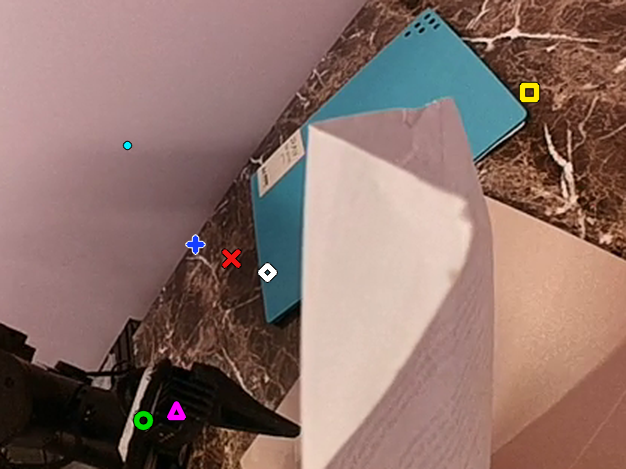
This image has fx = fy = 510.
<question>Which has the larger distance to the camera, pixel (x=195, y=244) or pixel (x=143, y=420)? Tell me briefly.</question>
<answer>The more distant is pixel (x=195, y=244).</answer>
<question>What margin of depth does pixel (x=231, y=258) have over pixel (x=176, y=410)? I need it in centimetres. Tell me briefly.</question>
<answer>Close to 40.6 cm.</answer>
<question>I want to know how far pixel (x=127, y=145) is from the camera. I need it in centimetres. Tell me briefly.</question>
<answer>Roughly 73.1 cm.</answer>
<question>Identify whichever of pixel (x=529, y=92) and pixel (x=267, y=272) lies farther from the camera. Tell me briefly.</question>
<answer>Pixel (x=267, y=272) is further.</answer>
